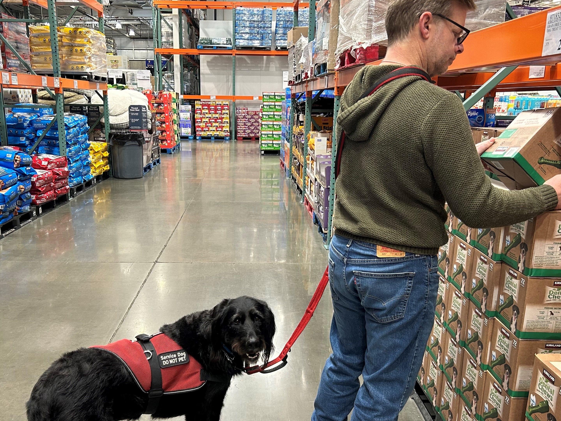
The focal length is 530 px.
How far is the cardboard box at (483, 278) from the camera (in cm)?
213.1
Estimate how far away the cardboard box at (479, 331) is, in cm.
220.3
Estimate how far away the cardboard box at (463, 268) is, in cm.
240.2
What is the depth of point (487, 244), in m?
2.09
